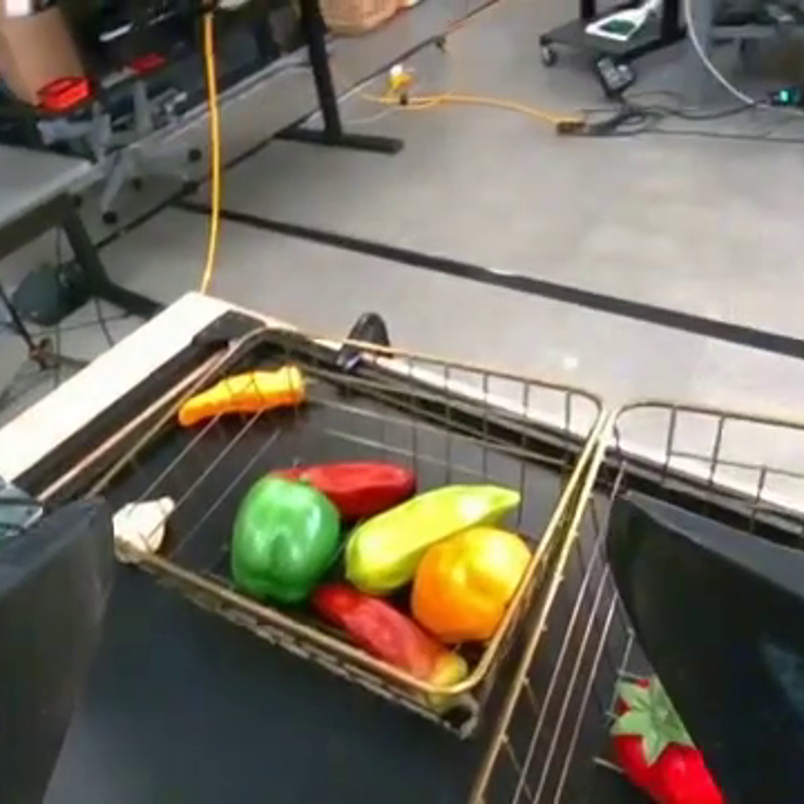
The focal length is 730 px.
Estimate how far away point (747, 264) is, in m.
2.035
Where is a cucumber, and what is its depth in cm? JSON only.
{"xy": [429, 521], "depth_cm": 49.7}
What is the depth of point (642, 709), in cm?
40.7
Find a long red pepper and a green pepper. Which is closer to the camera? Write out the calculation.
Long red pepper: at (347, 483), depth ≈ 56.1 cm
Green pepper: at (286, 537), depth ≈ 49.6 cm
Depths: 49.6 < 56.1
Closer to the camera: green pepper
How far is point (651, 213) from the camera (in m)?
2.333
